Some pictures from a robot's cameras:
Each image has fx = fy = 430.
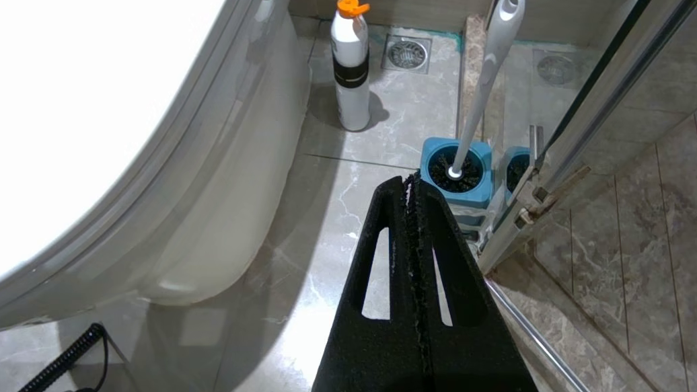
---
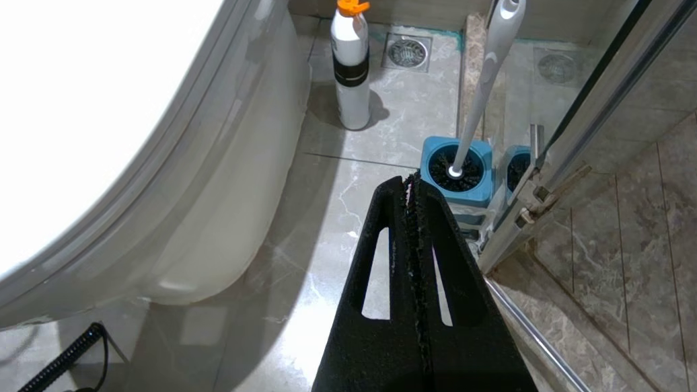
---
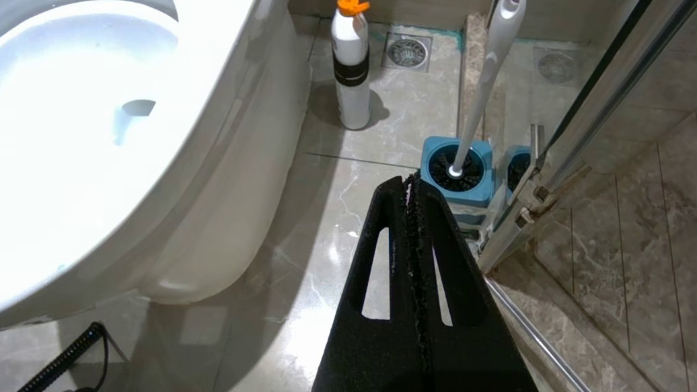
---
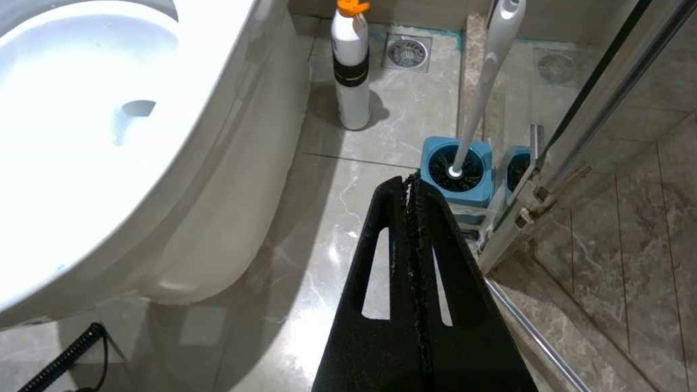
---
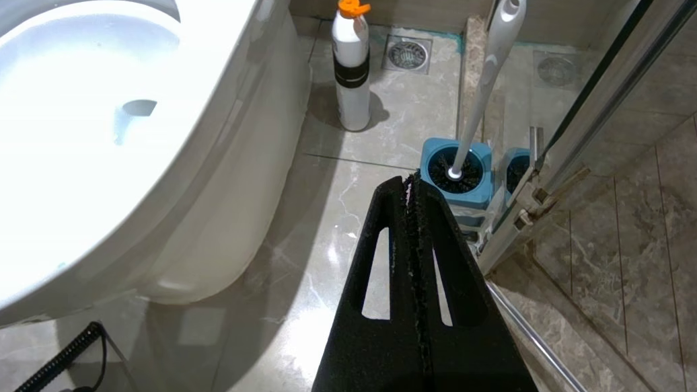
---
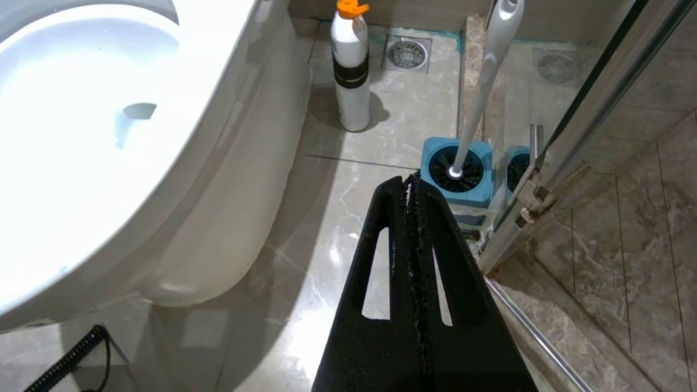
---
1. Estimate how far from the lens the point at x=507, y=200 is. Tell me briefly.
Maybe 0.509m.
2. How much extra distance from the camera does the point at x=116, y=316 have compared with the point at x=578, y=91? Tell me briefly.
Approximately 0.355m.
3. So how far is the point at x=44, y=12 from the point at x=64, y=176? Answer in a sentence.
My estimate is 0.195m.
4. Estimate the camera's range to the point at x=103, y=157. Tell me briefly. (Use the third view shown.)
Estimated at 0.580m.
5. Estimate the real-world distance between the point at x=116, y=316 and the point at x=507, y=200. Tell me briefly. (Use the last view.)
0.634m or so.
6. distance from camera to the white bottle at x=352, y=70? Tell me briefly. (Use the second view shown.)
Depth: 0.690m.
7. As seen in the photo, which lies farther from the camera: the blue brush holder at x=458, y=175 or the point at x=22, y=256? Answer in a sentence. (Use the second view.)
The blue brush holder at x=458, y=175 is more distant.
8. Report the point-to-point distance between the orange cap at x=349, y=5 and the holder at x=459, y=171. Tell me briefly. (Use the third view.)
approx 0.276m
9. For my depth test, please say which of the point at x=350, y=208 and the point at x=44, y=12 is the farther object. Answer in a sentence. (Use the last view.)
My answer is the point at x=350, y=208.
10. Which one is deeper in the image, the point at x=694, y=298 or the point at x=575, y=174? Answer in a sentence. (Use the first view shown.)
The point at x=694, y=298, it's more distant.
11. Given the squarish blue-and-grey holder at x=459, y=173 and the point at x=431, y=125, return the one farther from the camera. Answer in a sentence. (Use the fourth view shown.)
It would be the point at x=431, y=125.
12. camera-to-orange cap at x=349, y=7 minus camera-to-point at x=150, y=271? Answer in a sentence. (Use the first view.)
The orange cap at x=349, y=7 is 0.161m farther back.
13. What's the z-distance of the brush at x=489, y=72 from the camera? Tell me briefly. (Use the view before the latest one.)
Estimated at 0.439m.
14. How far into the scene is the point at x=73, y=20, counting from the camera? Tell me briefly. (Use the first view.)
Around 0.386m.
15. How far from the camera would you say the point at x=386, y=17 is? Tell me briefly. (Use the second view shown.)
Around 0.936m.
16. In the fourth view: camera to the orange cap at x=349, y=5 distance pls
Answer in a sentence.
The orange cap at x=349, y=5 sits about 0.606m away.
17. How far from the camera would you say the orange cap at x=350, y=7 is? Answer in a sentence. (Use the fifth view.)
The camera is 0.609m from the orange cap at x=350, y=7.
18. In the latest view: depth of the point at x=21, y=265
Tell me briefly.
0.326m.
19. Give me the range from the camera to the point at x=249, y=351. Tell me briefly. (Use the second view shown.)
0.669m or so.
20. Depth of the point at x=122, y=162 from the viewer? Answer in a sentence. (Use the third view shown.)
The point at x=122, y=162 sits about 0.362m away.
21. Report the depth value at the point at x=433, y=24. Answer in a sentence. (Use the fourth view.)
The point at x=433, y=24 sits about 0.928m away.
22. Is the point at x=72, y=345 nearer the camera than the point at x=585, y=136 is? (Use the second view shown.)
No
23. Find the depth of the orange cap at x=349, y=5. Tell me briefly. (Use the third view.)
0.604m or so.
